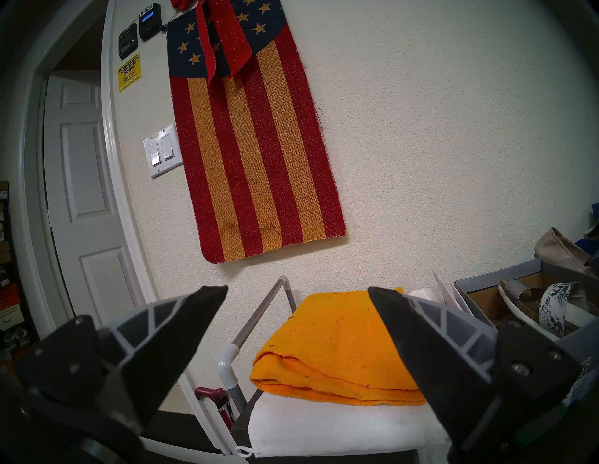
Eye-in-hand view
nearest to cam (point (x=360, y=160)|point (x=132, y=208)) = point (x=360, y=160)
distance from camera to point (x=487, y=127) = 41 centimetres
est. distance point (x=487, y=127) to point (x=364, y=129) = 26 centimetres
